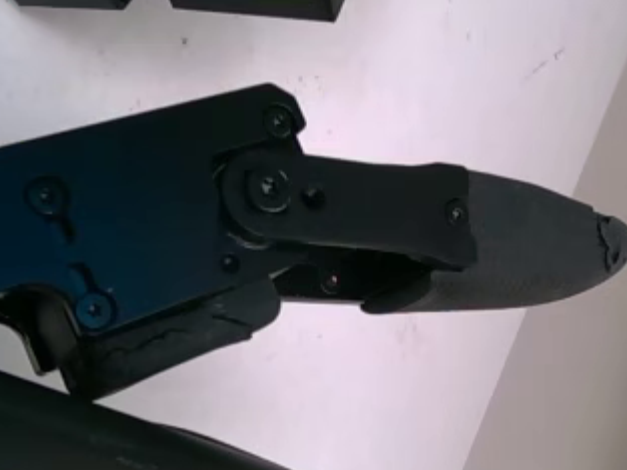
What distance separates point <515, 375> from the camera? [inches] 30.0 inches
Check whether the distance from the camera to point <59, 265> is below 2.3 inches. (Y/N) N
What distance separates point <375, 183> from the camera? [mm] 96 millimetres
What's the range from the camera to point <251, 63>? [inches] 12.1 inches
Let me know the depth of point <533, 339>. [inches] 30.4 inches
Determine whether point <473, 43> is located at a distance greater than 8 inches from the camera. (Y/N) Y
